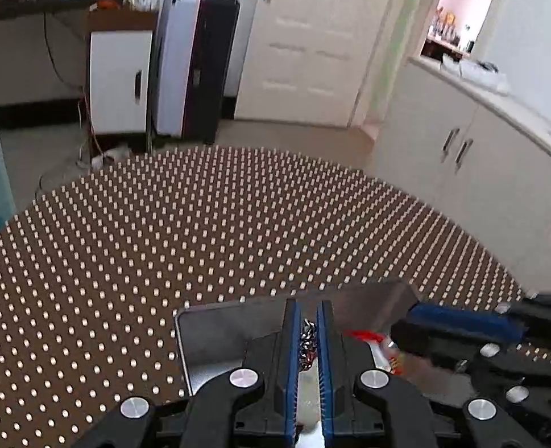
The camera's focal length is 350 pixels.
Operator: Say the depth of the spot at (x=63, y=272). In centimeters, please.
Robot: 23.8 cm
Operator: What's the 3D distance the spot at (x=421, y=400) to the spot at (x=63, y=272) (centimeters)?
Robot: 26.4 cm
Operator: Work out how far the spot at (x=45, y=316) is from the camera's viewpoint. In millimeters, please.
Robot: 208 mm
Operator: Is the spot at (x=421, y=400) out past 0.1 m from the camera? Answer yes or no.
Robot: No
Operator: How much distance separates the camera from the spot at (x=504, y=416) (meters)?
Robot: 0.057 m
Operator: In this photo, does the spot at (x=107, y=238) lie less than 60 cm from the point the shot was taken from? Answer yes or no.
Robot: Yes
